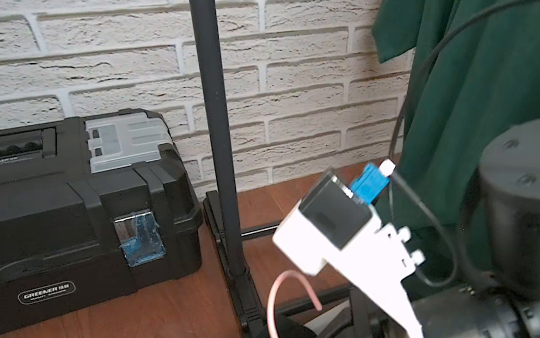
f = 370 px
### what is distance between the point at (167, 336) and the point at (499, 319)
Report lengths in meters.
roughly 0.441 m

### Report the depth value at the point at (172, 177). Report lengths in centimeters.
roughly 48.7 cm

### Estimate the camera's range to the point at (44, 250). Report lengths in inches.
roughly 18.5 in

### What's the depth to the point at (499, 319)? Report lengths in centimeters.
roughly 17.0 cm

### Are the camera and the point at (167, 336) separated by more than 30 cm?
yes

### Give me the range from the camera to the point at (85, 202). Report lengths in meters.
roughly 0.458 m

